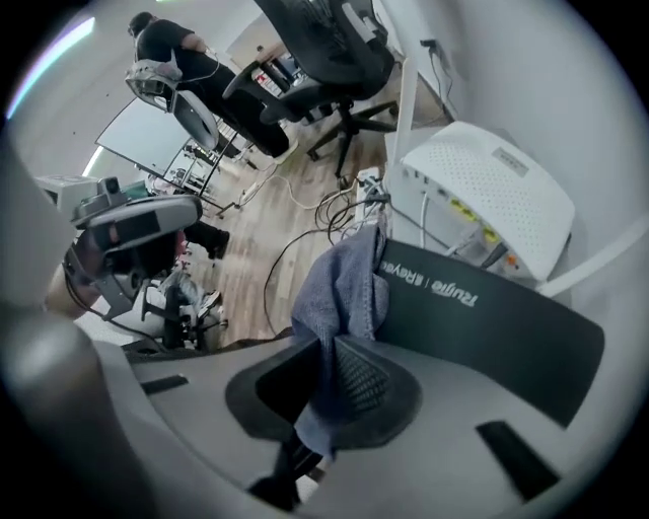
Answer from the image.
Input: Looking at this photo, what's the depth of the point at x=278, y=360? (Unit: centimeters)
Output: 7
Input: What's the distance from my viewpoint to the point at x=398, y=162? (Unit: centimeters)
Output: 16
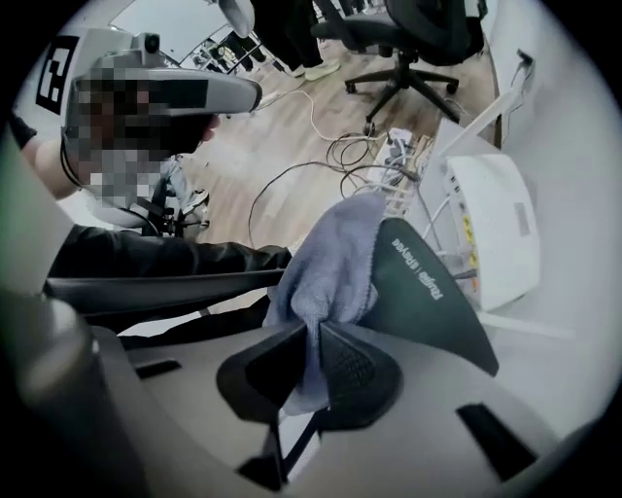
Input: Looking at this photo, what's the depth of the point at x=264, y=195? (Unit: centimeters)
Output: 83
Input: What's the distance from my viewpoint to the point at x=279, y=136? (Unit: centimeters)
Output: 84
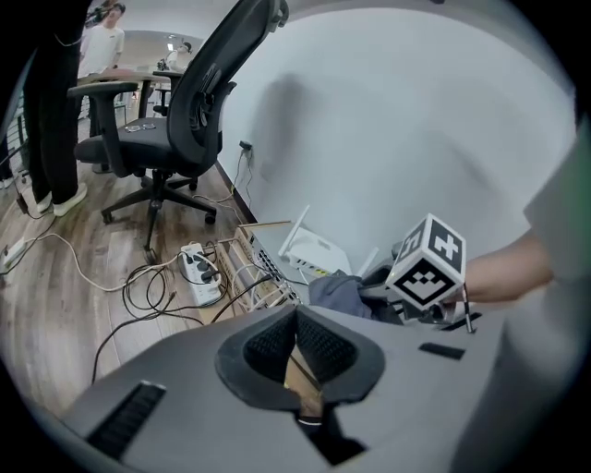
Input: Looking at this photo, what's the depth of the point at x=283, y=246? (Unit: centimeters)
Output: 29
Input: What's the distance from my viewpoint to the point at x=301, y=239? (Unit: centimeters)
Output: 34
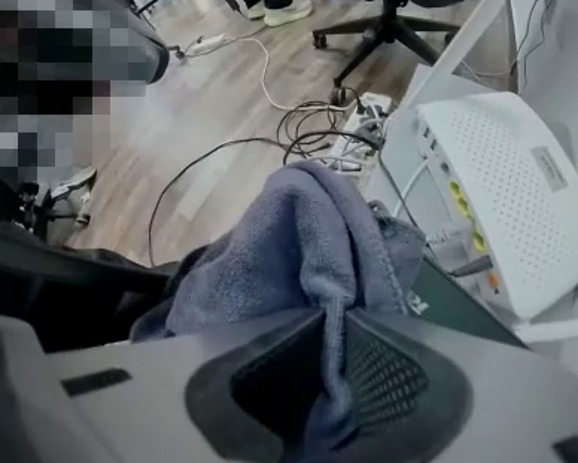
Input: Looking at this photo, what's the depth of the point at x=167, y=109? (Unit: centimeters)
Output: 105
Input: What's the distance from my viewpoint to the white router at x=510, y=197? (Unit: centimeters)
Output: 11
